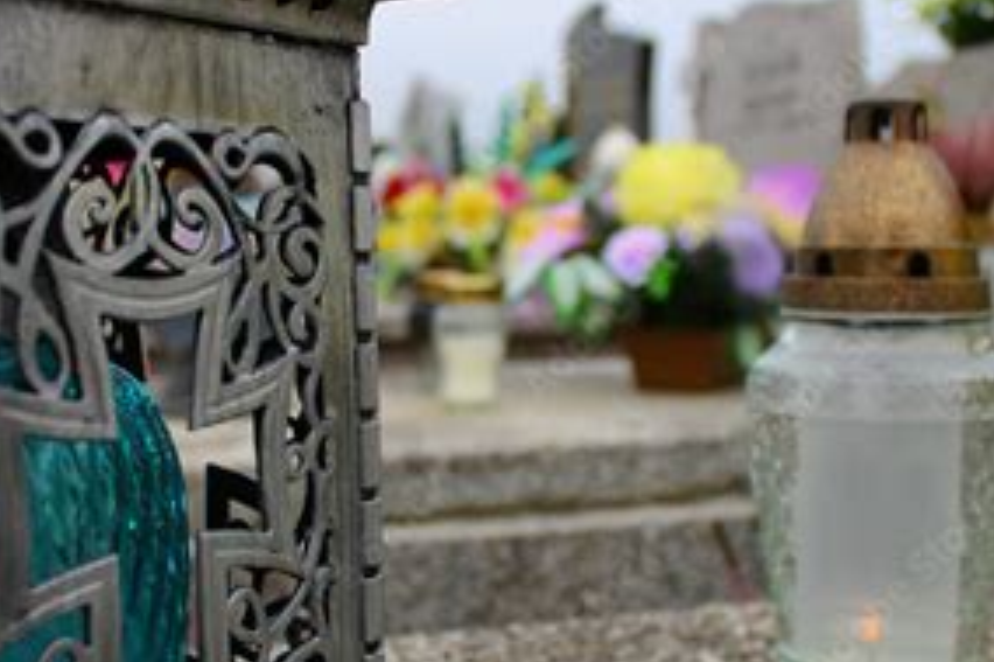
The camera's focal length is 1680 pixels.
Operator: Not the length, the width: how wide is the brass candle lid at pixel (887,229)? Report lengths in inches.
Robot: about 2.6 inches
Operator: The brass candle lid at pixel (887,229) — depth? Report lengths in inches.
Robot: about 27.5 inches
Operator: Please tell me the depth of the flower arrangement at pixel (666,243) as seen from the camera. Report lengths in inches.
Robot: about 56.1 inches
